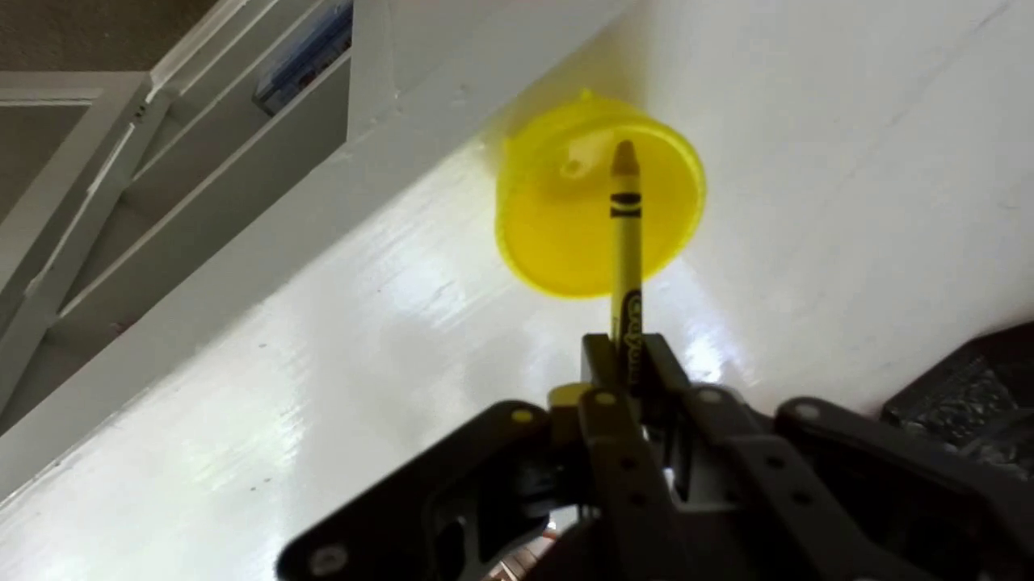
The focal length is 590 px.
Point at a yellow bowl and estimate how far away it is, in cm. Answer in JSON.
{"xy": [556, 225], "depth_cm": 17.8}
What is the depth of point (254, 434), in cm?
24.9
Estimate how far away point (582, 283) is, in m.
0.18
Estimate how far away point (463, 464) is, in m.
0.10
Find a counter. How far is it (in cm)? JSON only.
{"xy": [403, 323], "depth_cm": 22.3}
